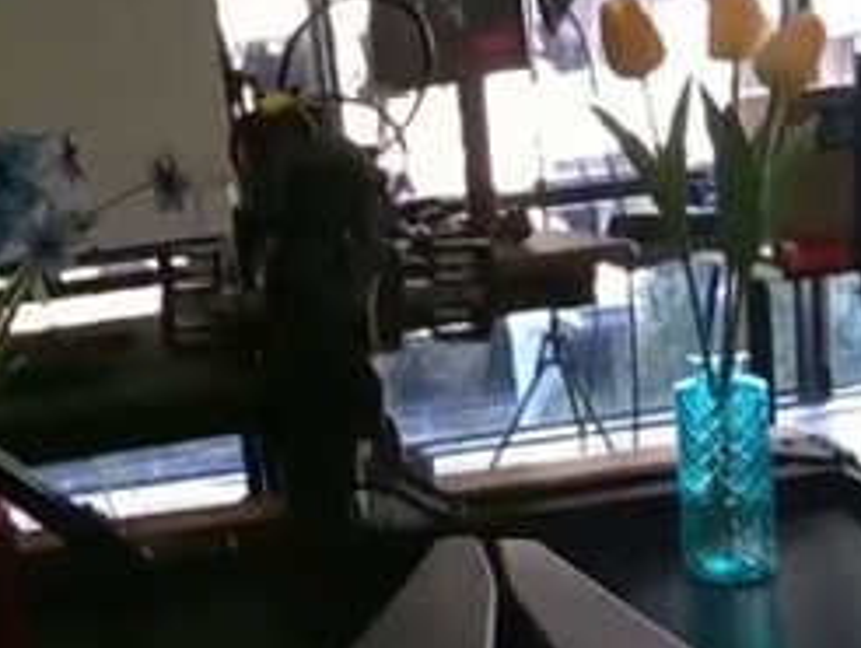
- the teal vase seen at [722, 464] length (inches): 5
- the teal vase seen at [722, 464] width across (inches): 2
- distance from the teal vase seen at [722, 464] to the cream-yellow tulip seen at [624, 22] (inches): 10
- the teal vase seen at [722, 464] observed depth (inches): 26
- viewer distance to the cream-yellow tulip seen at [624, 22] (inches): 24
